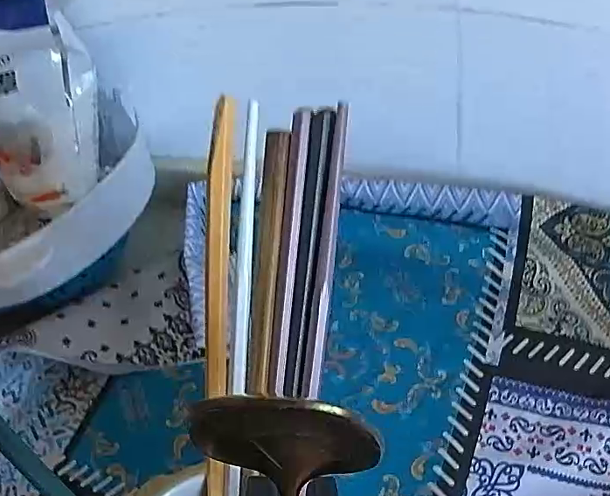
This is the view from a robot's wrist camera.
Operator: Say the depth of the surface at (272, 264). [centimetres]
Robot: About 16.0 cm
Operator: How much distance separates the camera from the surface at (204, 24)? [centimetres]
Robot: About 33.6 cm
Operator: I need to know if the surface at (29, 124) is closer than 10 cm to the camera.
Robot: No
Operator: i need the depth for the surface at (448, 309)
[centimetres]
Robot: About 33.6 cm
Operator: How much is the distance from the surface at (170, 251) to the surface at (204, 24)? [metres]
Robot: About 0.172 m
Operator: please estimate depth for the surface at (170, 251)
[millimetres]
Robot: About 404 mm
